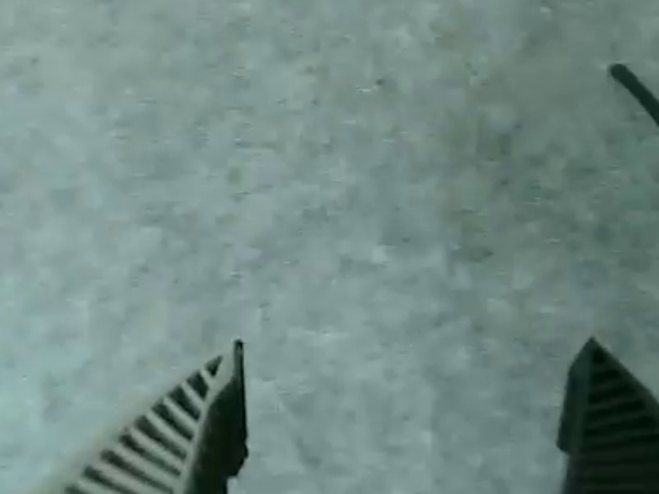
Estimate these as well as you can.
The distance between the lens and the spot at <117, 106> is 32.6 cm.
The distance between the lens and the spot at <381, 86> is 29.7 cm.
The distance between the lens and the spot at <392, 109> is 29.4 cm.
The distance between the lens and the spot at <335, 420> is 27.7 cm.
The distance between the lens and the spot at <0, 363> is 31.5 cm.
The distance between the lens and the spot at <523, 93> is 28.2 cm.
The photo places the spot at <353, 119> at a depth of 29.7 cm.
The estimated distance from the spot at <523, 93> to the spot at <392, 109> is 5.0 cm.
